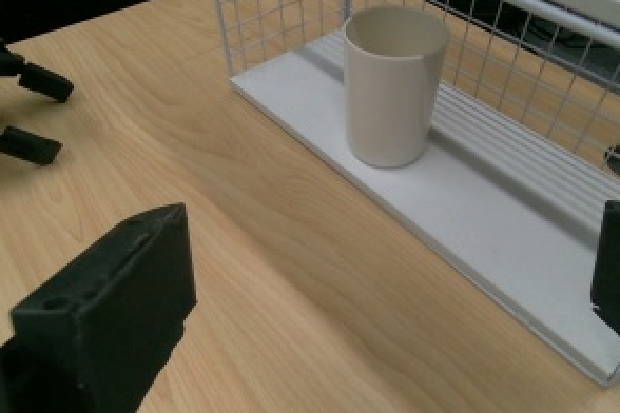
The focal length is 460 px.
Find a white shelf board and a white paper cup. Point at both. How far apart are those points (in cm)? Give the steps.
White shelf board: pixel (498, 199), depth: about 34.3 cm
White paper cup: pixel (393, 34), depth: about 34.3 cm
Offset in the image plane: about 14.6 cm
Depth offset = 34.3 - 34.3 = 0.0 cm
Straight-line distance = sqrt(offset in the image plane^2 + depth offset^2) = sqrt(14.6^2 + 0.0^2) = 14.6 cm
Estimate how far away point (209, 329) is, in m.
0.285
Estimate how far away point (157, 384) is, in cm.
26.2
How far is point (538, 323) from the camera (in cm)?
28.0
